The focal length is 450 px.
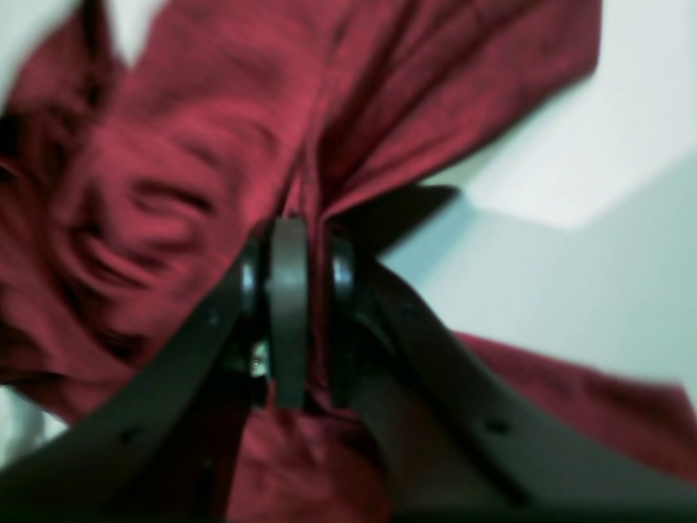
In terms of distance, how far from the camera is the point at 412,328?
0.080 metres

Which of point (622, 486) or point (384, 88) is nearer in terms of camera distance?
point (622, 486)

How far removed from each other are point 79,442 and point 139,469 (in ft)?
0.034

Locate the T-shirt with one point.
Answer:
(210,115)

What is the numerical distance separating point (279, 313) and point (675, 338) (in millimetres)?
103

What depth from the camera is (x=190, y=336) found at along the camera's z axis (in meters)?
0.076

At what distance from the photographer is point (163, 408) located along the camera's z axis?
6.0cm

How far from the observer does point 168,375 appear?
66 millimetres

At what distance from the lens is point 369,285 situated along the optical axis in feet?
0.300

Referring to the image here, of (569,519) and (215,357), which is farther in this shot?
(215,357)

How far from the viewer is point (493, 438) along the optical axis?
5.8 cm

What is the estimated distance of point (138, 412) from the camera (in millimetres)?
59

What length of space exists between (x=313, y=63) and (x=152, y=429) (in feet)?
0.435

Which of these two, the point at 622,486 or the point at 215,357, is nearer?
the point at 622,486

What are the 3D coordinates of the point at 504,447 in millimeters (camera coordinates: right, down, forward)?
(19, 23, 56)

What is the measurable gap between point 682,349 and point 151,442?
5.08 inches

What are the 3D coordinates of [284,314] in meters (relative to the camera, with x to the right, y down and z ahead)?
(-0.013, 0.011, 0.090)

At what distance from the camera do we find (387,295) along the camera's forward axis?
89mm
